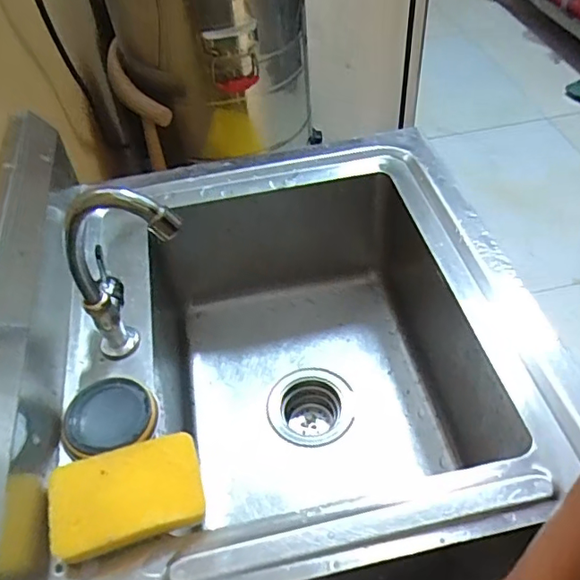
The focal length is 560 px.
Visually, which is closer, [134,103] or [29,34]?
[29,34]

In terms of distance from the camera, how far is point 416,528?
1.357 feet

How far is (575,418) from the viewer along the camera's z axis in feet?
1.56

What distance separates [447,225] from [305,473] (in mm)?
331

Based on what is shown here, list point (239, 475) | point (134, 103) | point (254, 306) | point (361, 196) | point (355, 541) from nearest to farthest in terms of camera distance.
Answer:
1. point (355, 541)
2. point (239, 475)
3. point (361, 196)
4. point (254, 306)
5. point (134, 103)

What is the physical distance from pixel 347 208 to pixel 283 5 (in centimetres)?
53.1

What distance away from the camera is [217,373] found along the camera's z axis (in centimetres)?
75.0

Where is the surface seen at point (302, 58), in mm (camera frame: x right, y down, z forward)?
(23, -441, 1064)

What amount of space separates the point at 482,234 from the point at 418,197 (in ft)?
0.30

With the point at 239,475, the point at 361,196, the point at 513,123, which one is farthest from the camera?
the point at 513,123

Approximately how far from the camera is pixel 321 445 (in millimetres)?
683

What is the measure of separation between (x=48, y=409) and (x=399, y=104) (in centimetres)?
151.4

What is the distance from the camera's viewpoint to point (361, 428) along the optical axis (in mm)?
693

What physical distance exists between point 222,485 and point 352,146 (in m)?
0.45

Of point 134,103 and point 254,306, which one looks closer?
point 254,306

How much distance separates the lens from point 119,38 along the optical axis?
3.432ft

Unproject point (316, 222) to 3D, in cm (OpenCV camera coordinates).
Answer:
(3.6, -9.2, 76.3)

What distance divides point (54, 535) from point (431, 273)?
0.48 m

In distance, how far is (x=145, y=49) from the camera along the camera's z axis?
102.1 centimetres

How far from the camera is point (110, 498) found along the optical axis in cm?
41.8

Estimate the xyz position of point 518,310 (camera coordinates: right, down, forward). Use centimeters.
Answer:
(22.1, 1.9, 54.0)

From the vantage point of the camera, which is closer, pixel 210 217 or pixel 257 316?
pixel 210 217

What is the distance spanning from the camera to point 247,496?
0.64 meters
